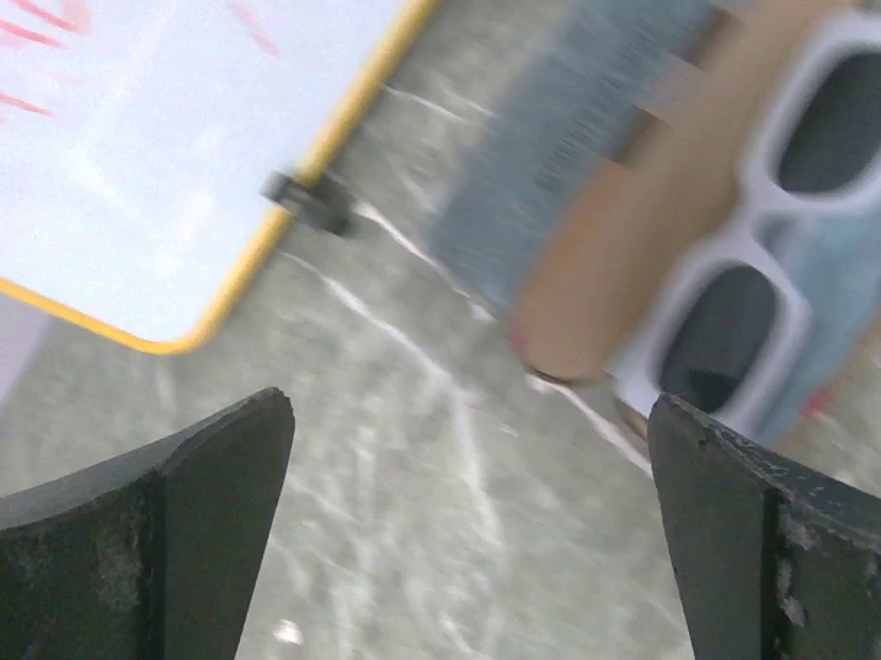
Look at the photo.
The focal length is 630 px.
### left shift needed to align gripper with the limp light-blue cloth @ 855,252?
no

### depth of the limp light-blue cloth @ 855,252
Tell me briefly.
7.4 in from the camera.

